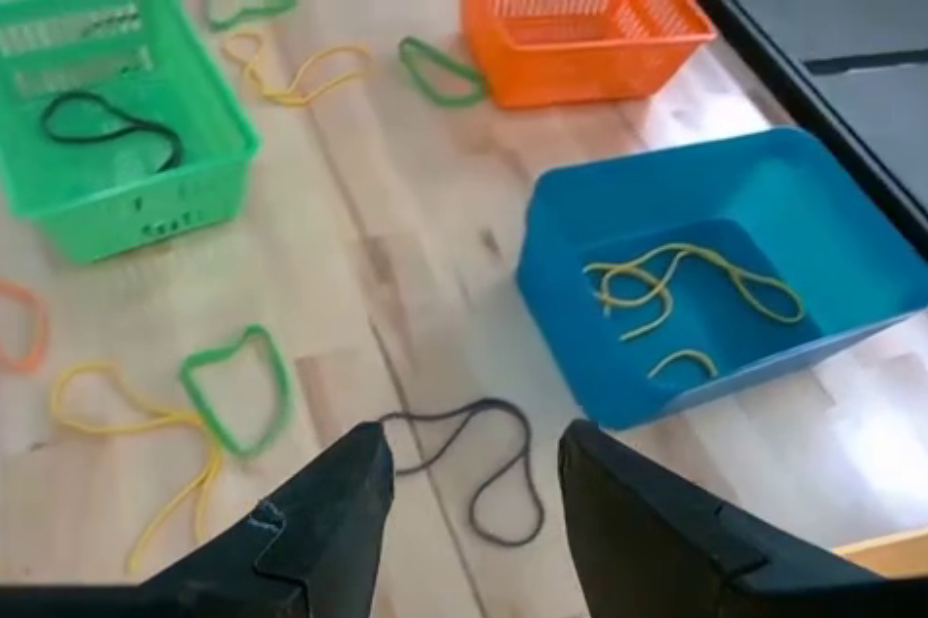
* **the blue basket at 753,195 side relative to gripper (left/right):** right
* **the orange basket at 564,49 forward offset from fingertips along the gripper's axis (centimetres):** 33
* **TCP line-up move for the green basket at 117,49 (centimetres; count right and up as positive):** -19, 9
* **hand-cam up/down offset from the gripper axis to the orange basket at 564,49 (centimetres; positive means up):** 9
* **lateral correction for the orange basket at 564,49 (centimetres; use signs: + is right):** 7
